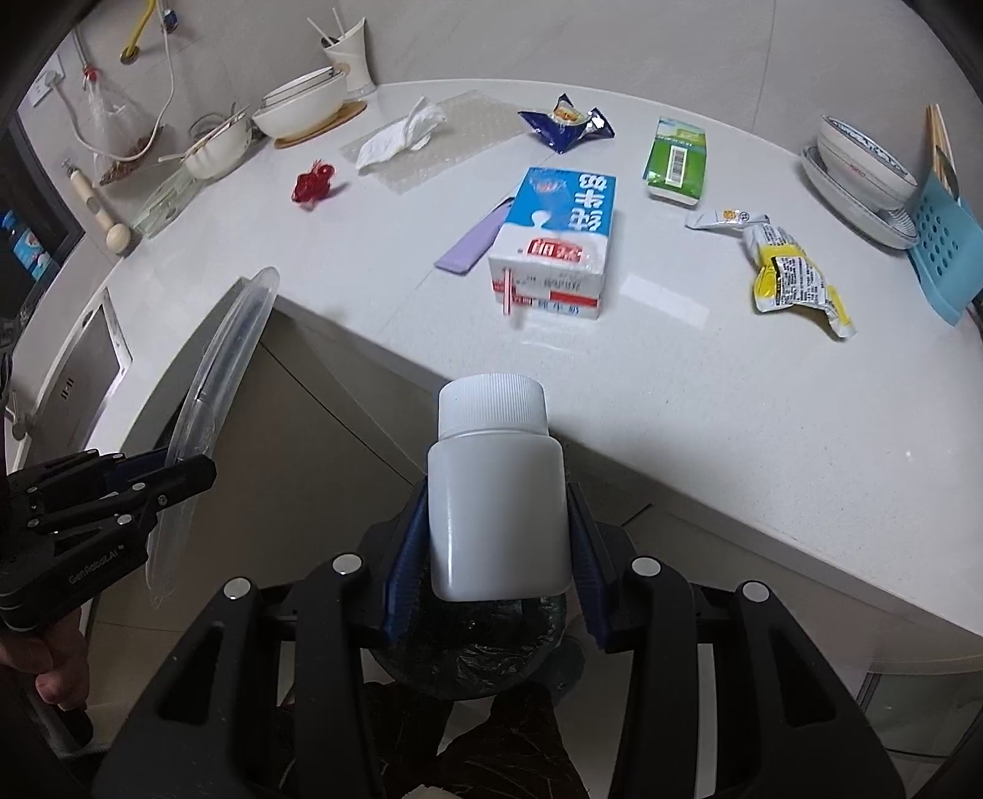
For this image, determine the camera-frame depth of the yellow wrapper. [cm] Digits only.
19.6
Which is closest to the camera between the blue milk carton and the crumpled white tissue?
blue milk carton
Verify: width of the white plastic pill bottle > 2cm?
Yes.
